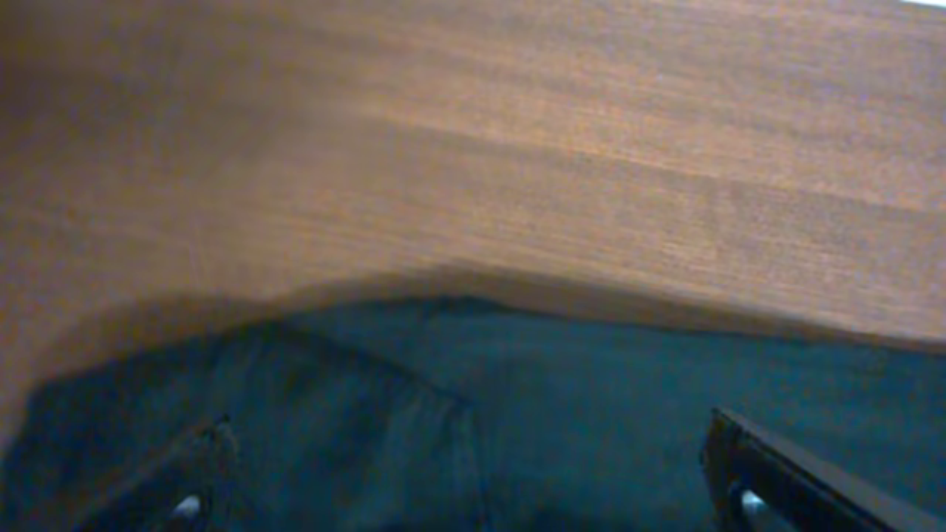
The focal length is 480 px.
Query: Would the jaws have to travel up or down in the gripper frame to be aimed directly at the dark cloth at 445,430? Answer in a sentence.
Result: For pointing at the dark cloth at 445,430, the required vertical shift in the gripper frame is down.
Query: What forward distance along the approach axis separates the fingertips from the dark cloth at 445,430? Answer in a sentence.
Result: The fingertips would come level with the dark cloth at 445,430 after a forward move of 127 mm.
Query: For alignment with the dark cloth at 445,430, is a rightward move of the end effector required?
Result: No
